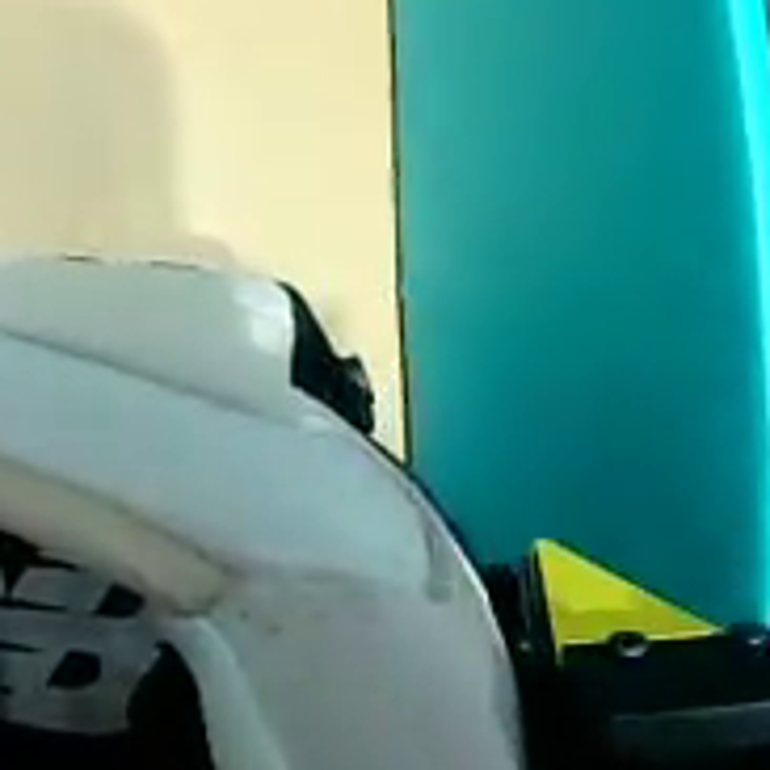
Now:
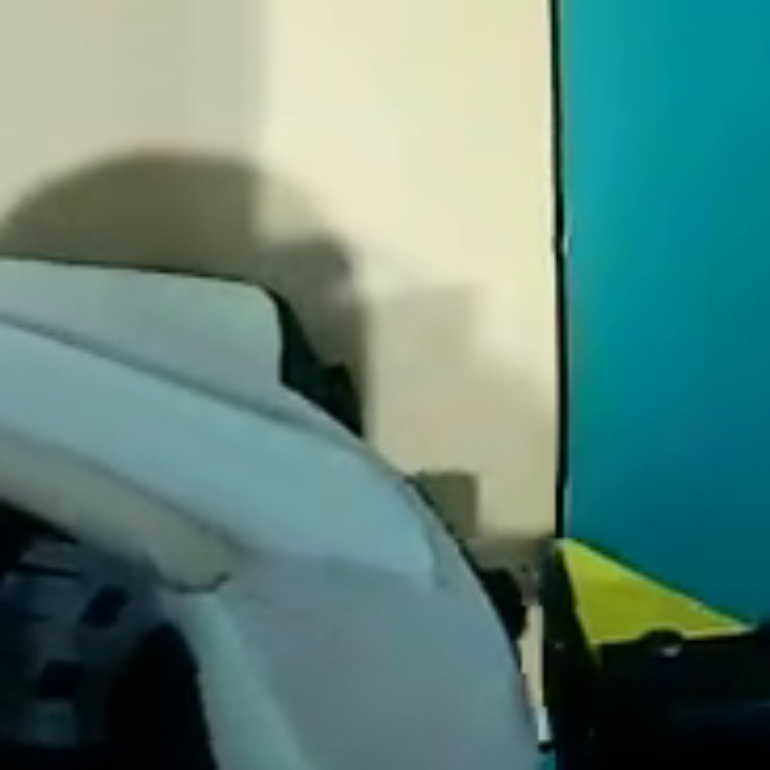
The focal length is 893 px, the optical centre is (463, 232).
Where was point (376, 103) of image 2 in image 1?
[255, 180]
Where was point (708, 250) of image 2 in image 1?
[486, 280]
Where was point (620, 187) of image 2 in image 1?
[436, 238]
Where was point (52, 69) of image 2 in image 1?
[14, 156]
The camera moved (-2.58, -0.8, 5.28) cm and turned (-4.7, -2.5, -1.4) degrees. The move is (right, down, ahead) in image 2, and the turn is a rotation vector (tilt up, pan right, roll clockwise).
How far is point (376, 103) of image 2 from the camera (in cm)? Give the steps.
Same point in image 1: (255, 180)
Lens distortion: small
Corrected for the turn = (255, 180) rotated by (4.7, 2.5, 1.4) degrees = (296, 102)
Parallax in x = 296 - 376 = -80 px
Pixels from centre = 296 - 463 = -167 px
Depth = (focal length × move right - pixels from centre × move ahead) / parallax = (893 × (-2.58) - (-167) × 5.28) / (-80) = (-2303.94 - (-881.76)) / (-80) = -1422.18 / (-80) = 17.8 cm
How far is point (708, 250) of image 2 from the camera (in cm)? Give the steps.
Same point in image 1: (486, 280)
Lens distortion: small
Corrected for the turn = (486, 280) rotated by (4.7, 2.5, 1.4) degrees = (525, 208)
Parallax in x = 525 - 708 = -183 px
Pixels from centre = 525 - 463 = 62 px
Depth = (focal length × move right - pixels from centre × move ahead) / parallax = (893 × (-2.58) - 62 × 5.28) / (-183) = (-2303.94 - 327.36) / (-183) = -2631.3 / (-183) = 14.4 cm
